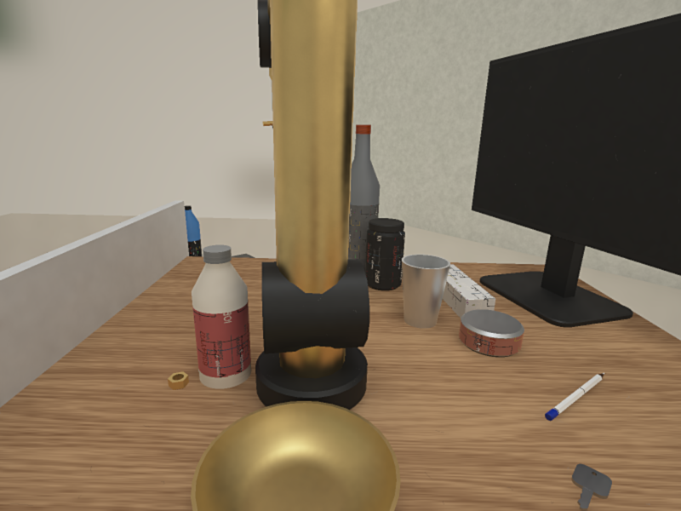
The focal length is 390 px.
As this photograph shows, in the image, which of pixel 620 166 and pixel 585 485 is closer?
pixel 585 485

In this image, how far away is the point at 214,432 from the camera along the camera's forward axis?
38.8 cm

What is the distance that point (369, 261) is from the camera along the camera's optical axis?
2.432 ft

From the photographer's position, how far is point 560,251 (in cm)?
71.2

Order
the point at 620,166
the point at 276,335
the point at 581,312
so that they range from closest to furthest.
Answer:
the point at 276,335
the point at 620,166
the point at 581,312

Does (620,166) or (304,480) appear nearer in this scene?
(304,480)

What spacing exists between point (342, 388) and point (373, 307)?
0.913 ft

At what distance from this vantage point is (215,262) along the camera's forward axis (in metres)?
0.424

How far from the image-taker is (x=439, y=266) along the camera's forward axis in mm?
623

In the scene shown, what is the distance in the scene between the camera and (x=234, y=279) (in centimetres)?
43.6

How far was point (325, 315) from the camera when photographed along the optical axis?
0.388m

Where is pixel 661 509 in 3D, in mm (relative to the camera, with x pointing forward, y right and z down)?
(318, 260, 206)

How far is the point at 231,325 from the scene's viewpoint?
1.428 feet

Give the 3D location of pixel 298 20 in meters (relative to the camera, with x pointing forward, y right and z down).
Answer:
(0.314, -0.034, -0.187)

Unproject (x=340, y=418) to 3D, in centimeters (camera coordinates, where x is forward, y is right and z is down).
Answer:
(37.0, 0.0, 15.3)

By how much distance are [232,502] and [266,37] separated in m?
0.613

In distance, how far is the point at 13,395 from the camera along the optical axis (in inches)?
16.96

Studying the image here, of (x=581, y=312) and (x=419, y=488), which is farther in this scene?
(x=581, y=312)

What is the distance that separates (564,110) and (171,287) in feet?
2.522

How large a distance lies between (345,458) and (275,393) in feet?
0.320

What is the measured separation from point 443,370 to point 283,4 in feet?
1.413

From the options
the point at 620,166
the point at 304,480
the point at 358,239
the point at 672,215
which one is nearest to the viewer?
the point at 304,480

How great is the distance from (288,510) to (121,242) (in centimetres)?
51.0
